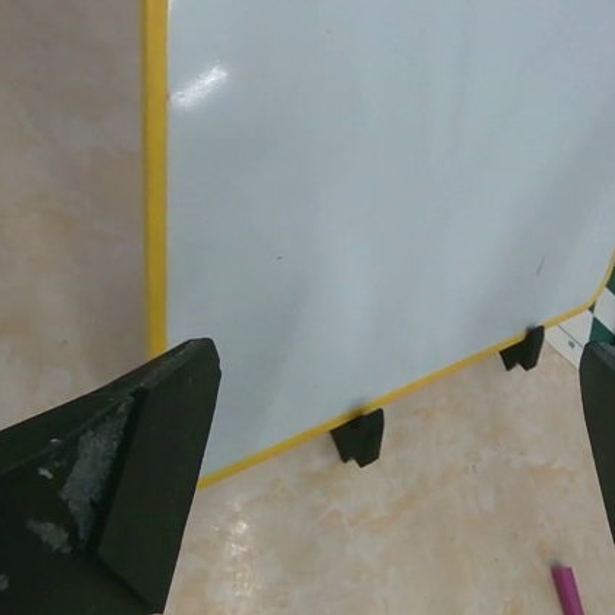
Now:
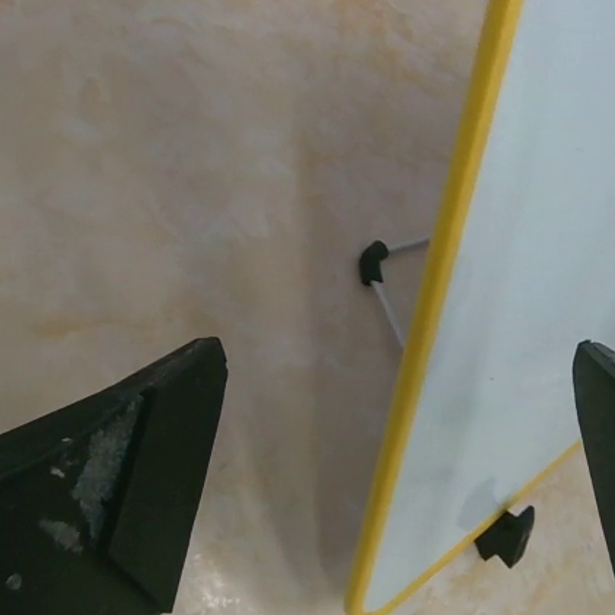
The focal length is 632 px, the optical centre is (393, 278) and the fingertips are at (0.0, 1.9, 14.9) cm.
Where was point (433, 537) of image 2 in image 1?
[260, 419]
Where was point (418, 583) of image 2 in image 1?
[254, 461]
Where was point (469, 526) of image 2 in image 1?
[317, 421]
